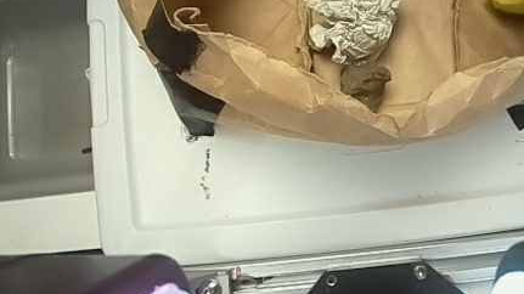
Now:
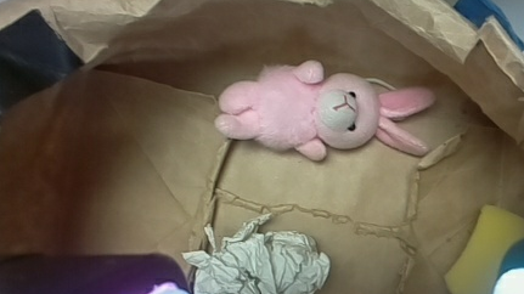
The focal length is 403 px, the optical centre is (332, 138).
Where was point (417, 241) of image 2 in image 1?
out of view
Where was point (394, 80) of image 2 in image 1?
out of view
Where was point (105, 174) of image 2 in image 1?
out of view
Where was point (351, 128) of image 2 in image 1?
out of view
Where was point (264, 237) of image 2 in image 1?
out of view
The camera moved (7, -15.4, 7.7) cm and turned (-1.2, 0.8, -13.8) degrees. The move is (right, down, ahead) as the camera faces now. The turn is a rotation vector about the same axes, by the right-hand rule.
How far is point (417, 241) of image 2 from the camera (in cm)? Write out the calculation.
Match in image 1: out of view, so can't triangulate
Estimated depth ≈ 22.0 cm
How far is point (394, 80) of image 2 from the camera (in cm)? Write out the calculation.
Match in image 1: out of view, so can't triangulate
Estimated depth ≈ 22.6 cm
